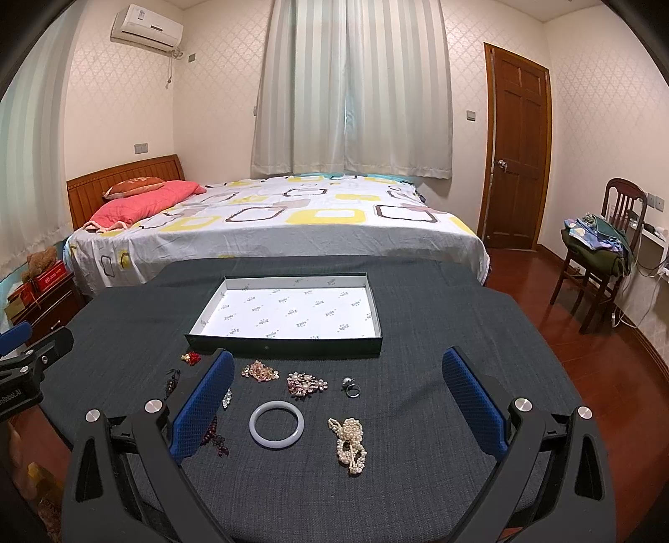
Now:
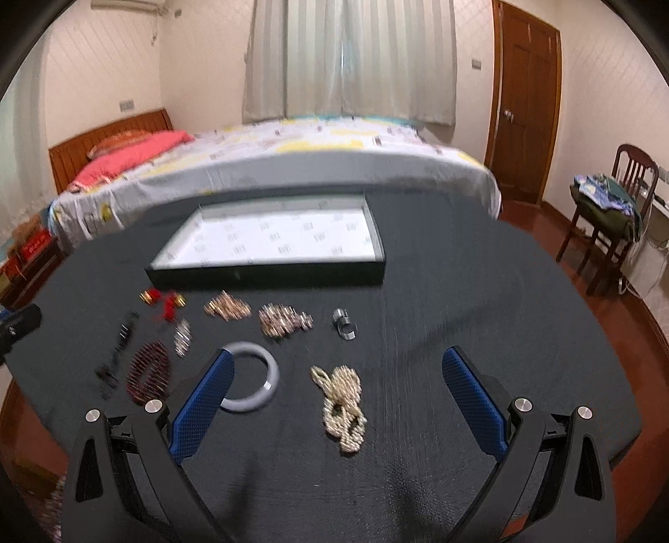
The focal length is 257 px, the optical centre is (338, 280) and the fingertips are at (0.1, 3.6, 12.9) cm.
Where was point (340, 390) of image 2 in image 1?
[348, 433]
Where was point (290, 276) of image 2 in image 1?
[309, 349]
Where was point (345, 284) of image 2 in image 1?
[351, 355]
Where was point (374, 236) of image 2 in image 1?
[373, 314]
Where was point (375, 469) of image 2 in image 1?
[372, 485]
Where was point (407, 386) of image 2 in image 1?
[395, 431]
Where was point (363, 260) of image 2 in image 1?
[365, 337]
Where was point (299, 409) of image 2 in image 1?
[319, 447]
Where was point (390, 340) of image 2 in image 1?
[384, 398]
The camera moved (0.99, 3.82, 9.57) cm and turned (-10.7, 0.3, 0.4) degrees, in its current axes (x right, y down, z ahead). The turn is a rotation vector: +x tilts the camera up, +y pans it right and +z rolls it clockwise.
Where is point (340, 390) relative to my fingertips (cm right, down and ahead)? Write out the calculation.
Match in image 1: (348, 433)
Lens distortion: too large to triangulate
Depth by eye ≈ 19.3 cm
Right of the camera ≈ 0.2 cm
Down from the camera ≈ 8.9 cm
From the fingertips = (right, down, depth) - fingertips = (0.2, 8.9, 19.3) - (0.1, 3.6, 12.9) = (0.1, 5.3, 6.4) cm
Between the fingers? no
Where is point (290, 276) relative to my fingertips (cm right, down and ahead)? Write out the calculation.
Match in image 1: (309, 349)
Lens distortion: too large to triangulate
Depth by eye ≈ 30.2 cm
Right of the camera = (x - centre x) · depth / focal length = (290 - 338) · 30.2 / 257 = -5.6 cm
Down from the camera = (y - centre y) · depth / focal length = (276 - 280) · 30.2 / 257 = -0.5 cm
From the fingertips = (right, down, depth) - fingertips = (-5.6, -0.5, 30.2) - (0.1, 3.6, 12.9) = (-5.7, -4.1, 17.3) cm
Between the fingers? no
